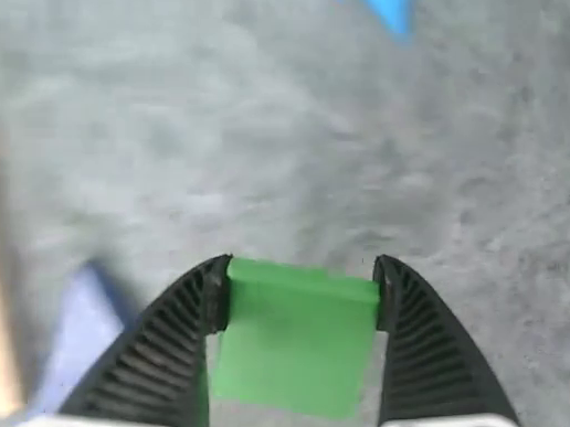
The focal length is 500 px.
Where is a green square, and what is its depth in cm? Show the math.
Pixel: (296, 340)
Edge pixels: (286, 408), (305, 268)
Size in pixels = sqrt((305 - 286)^2 + (408 - 268)^2) = 141 px
Physical size: about 3.7 cm
Depth = focal length * physical size / size in pixels = 500 * 3.7 / 141 = 13.1 cm
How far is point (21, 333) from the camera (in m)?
0.17
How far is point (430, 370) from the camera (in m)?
0.09
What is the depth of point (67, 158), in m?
0.15
